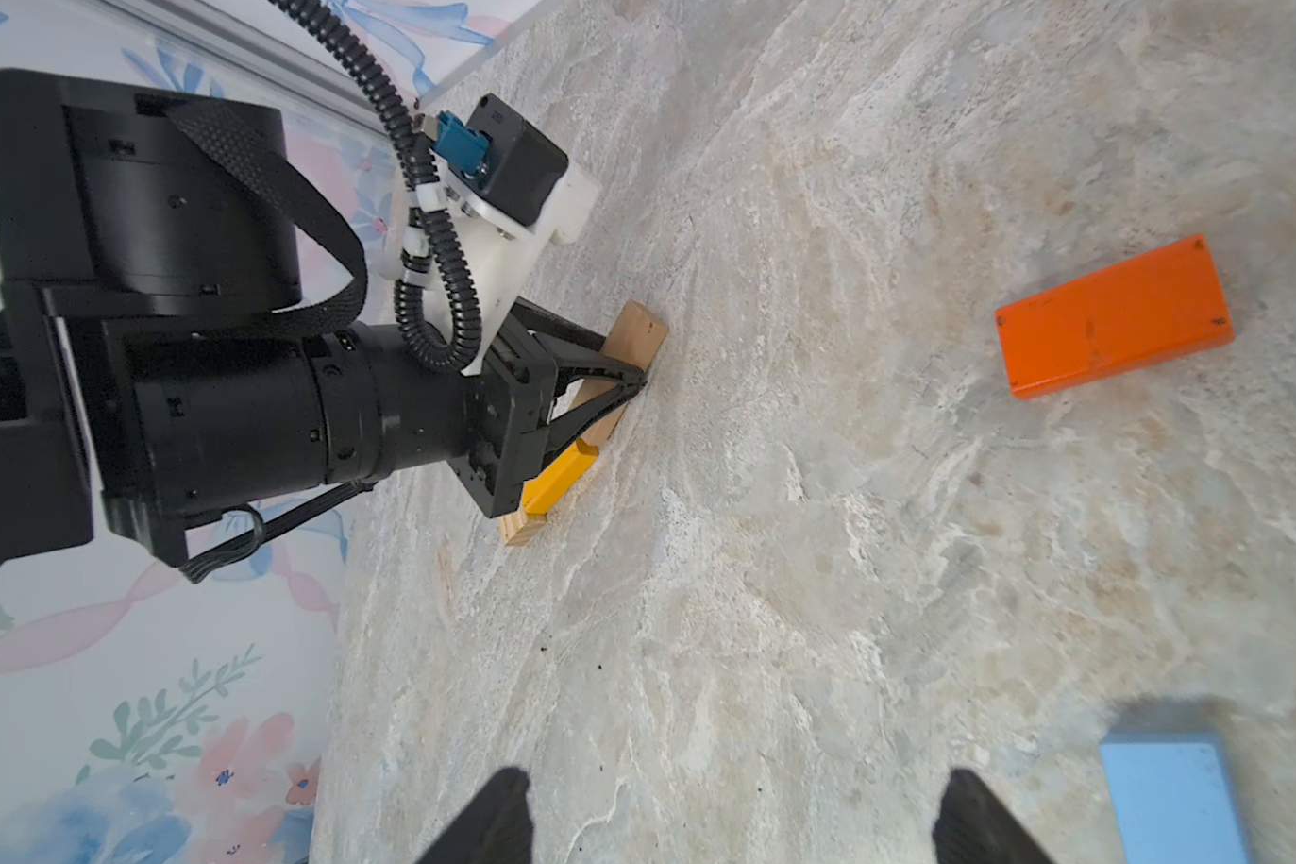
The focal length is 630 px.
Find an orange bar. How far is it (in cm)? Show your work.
Pixel: (1113, 318)
Opposite edges: (1097, 271), (1126, 372)
Apparent span = √((1126 − 1097)² + (372 − 271)²) = 105 px
Actual span ≈ 3.2 cm
Depth = focal length × actual span ÷ apparent span = 630 × 3.2 ÷ 105 = 19.2 cm
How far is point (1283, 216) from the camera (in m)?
0.185
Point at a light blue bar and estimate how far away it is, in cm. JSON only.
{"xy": [1188, 856], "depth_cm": 16.8}
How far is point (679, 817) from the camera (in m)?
0.302
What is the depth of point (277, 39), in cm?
59.0
